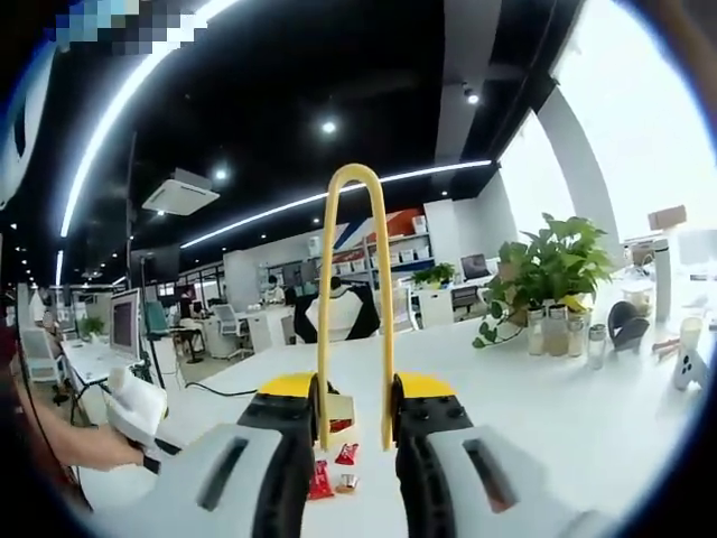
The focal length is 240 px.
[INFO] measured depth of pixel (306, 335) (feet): 4.0
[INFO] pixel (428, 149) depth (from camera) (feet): 10.8
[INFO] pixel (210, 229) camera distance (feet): 14.3
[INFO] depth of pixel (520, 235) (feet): 10.5
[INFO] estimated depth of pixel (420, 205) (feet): 16.9
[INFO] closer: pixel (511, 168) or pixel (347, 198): pixel (511, 168)
